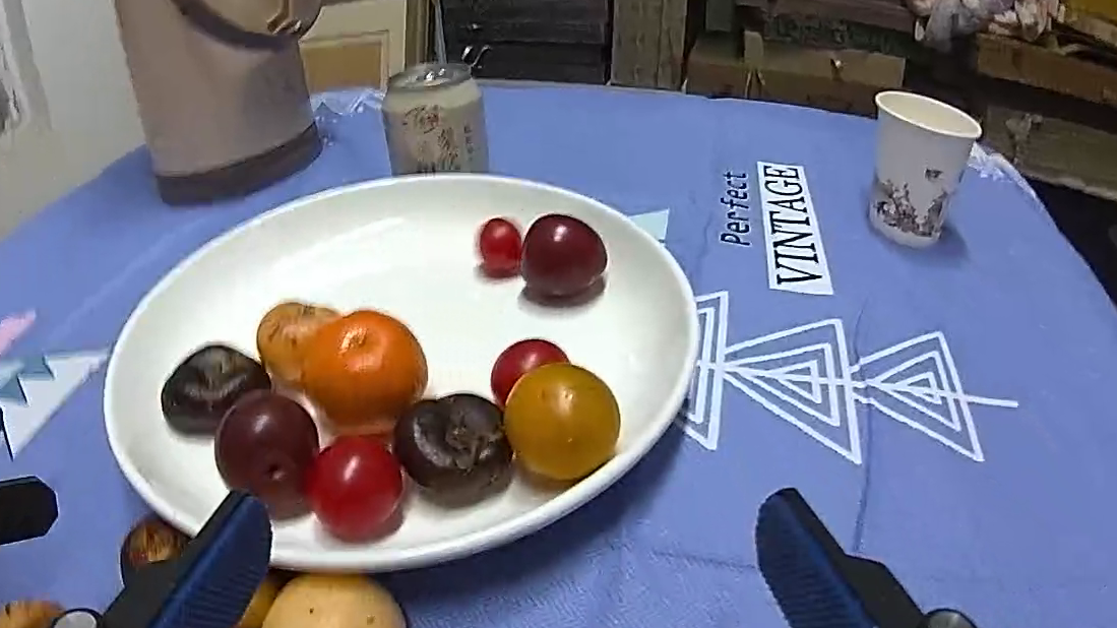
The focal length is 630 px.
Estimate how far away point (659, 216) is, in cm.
37.8
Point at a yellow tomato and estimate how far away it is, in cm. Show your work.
Pixel: (561, 420)
Opposite edges: (506, 437), (617, 404)
Size in the image = sqrt((617 - 506)**2 + (437 - 404)**2) = 116 px
Actual size ~ 3.7 cm
Depth = focal length * actual size / size in the image = 630 * 3.7 / 116 = 20.1 cm
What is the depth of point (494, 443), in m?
0.203
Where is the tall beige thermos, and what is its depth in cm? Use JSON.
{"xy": [214, 3], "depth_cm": 37.3}
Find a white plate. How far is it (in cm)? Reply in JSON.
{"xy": [214, 317], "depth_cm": 29.7}
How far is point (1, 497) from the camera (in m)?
0.127
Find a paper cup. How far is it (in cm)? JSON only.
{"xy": [919, 182], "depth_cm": 31.0}
